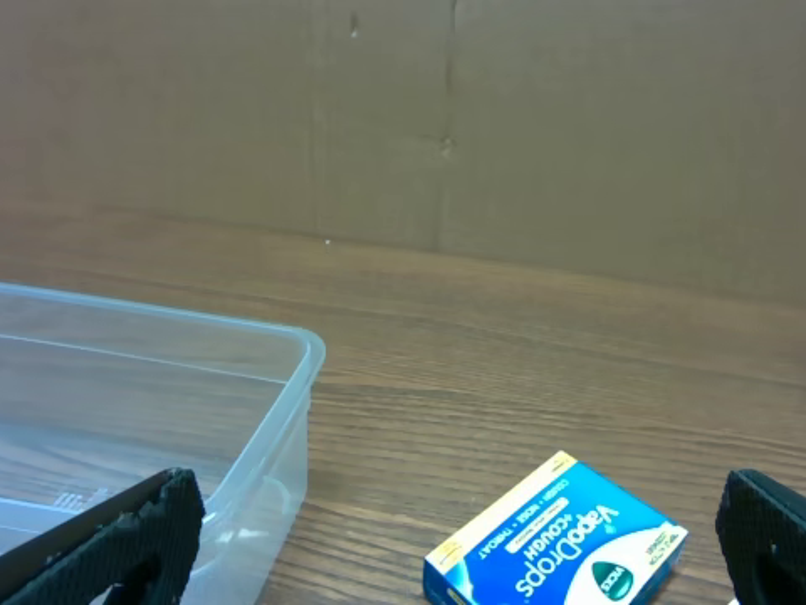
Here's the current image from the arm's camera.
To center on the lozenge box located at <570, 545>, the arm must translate right.
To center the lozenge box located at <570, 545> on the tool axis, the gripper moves 5.7 centimeters to the right and 14.8 centimeters down.
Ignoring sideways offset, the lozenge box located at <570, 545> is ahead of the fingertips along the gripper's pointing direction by 12.0 centimeters.
